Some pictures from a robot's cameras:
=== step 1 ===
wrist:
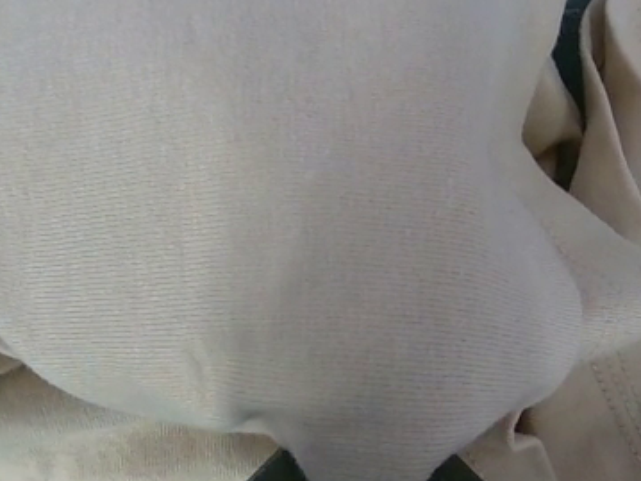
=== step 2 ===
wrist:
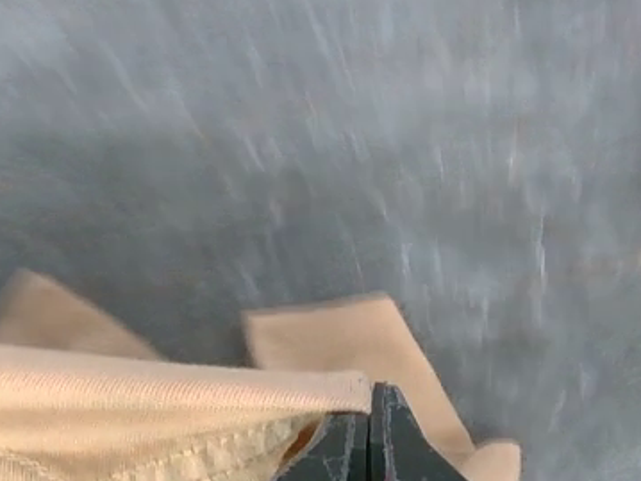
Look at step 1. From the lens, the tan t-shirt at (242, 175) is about 96 mm away.
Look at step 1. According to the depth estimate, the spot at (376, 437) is 88 mm from the camera.
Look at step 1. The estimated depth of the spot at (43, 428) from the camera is 135 mm.
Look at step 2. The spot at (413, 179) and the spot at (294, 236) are 69 mm apart.
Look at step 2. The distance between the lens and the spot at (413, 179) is 364 mm.
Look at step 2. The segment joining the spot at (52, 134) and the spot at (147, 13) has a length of 81 mm.
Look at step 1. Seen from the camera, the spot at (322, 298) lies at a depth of 92 mm.
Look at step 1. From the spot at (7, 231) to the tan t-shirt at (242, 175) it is 35 mm.
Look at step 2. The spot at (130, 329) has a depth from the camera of 354 mm.
